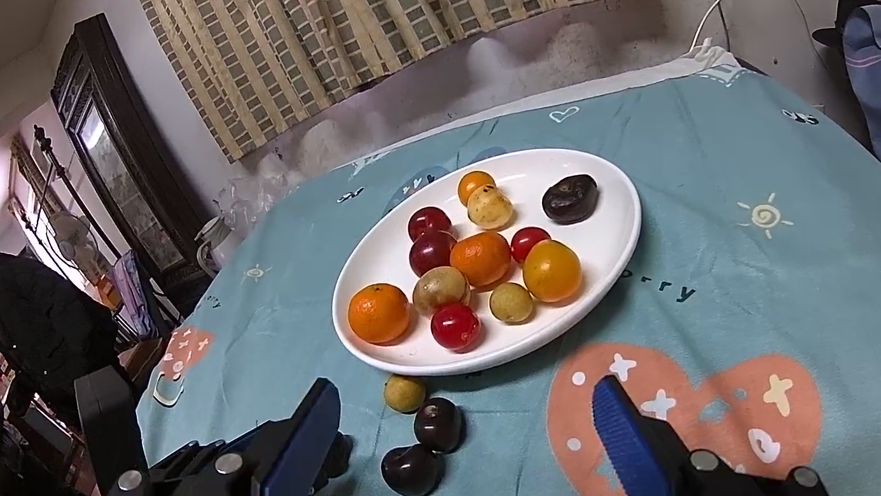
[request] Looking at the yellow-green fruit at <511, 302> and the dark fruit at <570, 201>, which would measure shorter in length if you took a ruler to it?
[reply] The yellow-green fruit.
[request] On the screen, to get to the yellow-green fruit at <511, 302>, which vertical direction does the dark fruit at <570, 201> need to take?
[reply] Down.
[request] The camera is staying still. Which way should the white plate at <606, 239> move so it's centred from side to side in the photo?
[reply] Left.
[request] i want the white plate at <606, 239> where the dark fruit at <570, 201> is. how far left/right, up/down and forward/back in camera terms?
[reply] 21 mm left / 31 mm up / 22 mm forward.
